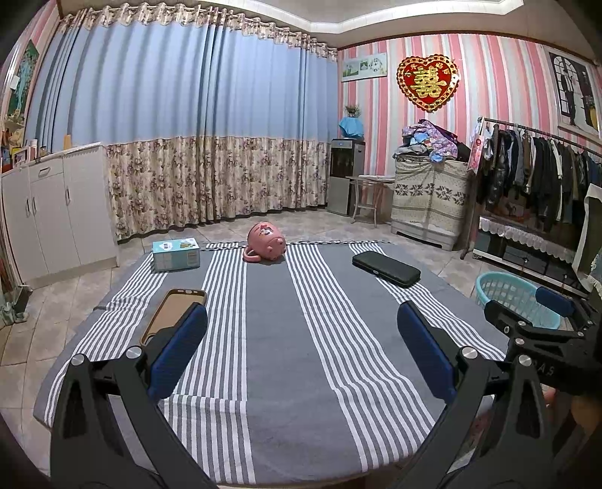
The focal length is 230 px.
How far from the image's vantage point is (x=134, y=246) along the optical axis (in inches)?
67.21

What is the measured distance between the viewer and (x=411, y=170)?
6.724 ft

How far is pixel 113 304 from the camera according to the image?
0.294 metres

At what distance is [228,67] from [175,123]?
2.848 ft

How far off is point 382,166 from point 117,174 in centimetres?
299.3

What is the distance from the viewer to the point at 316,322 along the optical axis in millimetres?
330

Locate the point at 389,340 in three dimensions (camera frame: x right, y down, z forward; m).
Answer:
(0.124, 0.141, 0.286)

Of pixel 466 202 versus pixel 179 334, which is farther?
pixel 466 202

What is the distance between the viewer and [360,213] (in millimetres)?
2929

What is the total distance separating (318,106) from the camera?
2.801m

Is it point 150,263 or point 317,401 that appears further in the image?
point 150,263

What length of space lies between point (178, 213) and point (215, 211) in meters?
0.427

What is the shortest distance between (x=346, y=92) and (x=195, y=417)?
364.0 centimetres

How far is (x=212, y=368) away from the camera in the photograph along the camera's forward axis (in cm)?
22.9

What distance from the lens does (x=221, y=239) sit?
2.008m

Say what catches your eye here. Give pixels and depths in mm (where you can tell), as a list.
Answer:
- teal basket (512, 299)
- grey striped cloth (271, 339): 291 mm
- black flat case (386, 263): 496 mm
- clothes rack (538, 169)
- small teal box (176, 255): 441 mm
- brown phone case (171, 312): 309 mm

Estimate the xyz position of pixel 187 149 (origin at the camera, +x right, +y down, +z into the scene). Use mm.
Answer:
(-1114, -885, 1982)

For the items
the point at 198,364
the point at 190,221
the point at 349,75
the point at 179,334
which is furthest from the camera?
the point at 349,75
